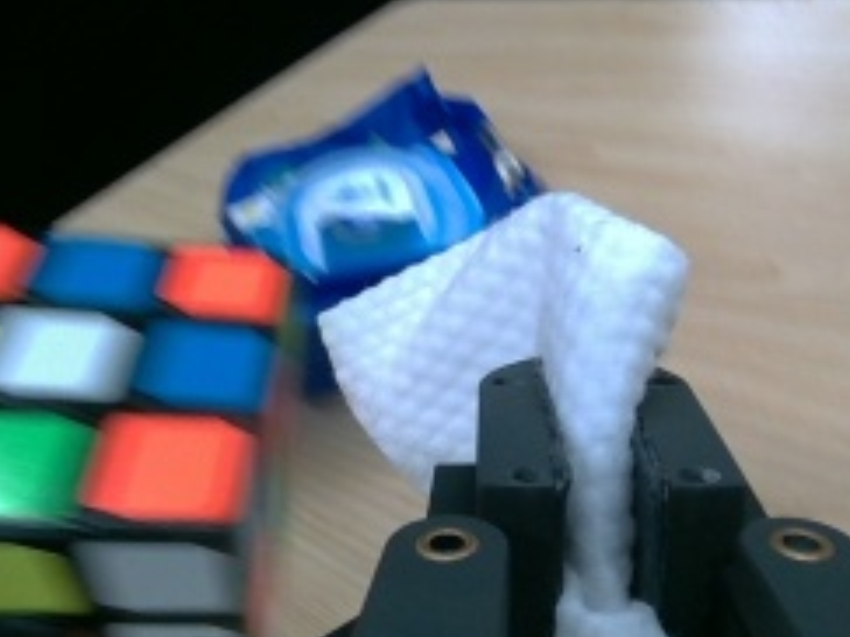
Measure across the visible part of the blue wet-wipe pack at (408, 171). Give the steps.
True size ≈ 11.3 cm
Opposite edges: (258, 245), (490, 131)
Size in the image = √((490 - 258)² + (245 - 131)²) = 258 px
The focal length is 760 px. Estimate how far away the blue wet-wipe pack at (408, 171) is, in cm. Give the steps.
Depth = focal length × true size / size in the image = 760 × 11.3 / 258 = 33.3 cm
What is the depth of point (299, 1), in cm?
111.7
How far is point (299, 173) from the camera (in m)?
0.358
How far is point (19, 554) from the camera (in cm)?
10.9
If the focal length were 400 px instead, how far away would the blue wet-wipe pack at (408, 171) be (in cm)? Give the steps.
Depth = focal length × true size / size in the image = 400 × 11.3 / 258 = 17.5 cm
